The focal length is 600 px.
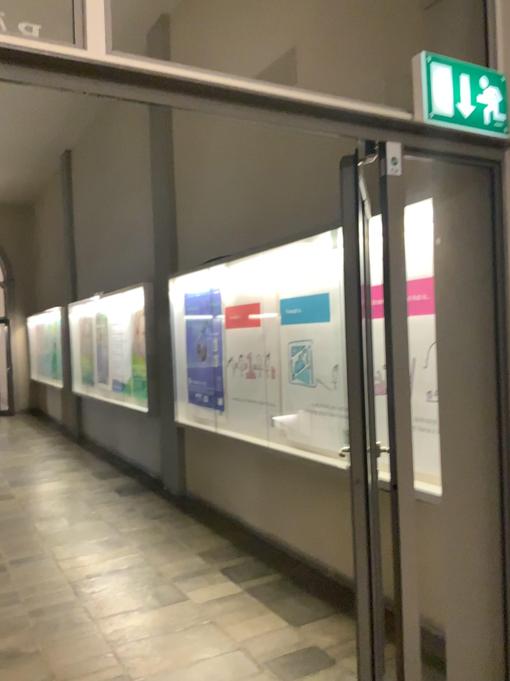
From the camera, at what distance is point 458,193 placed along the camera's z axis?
7.03 ft

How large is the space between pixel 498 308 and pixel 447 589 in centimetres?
107

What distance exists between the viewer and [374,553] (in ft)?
5.97

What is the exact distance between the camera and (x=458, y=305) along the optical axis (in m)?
2.16

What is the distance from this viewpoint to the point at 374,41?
3281 millimetres

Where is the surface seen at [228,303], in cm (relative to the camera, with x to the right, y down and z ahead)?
(-22, -31, 496)

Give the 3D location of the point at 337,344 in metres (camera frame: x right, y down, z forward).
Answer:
(0.51, 0.03, 3.68)

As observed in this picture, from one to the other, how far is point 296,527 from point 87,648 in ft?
5.42

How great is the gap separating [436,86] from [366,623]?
161 centimetres

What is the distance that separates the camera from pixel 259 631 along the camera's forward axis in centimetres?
317

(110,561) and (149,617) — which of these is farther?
(110,561)

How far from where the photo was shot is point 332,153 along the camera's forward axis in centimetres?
379

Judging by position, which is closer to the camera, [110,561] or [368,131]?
[368,131]

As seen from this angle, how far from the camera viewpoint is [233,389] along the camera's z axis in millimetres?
4925

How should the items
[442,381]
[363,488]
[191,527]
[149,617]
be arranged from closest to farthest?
[363,488]
[442,381]
[149,617]
[191,527]

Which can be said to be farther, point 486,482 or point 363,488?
point 486,482

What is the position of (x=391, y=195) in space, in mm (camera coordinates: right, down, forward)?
(405, -428, 1778)

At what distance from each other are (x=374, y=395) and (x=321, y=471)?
165cm

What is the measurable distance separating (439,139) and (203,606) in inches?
113

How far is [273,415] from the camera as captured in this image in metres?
4.41

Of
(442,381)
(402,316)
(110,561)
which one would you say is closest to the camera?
(402,316)

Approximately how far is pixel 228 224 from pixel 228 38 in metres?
1.54

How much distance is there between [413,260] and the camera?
2924mm
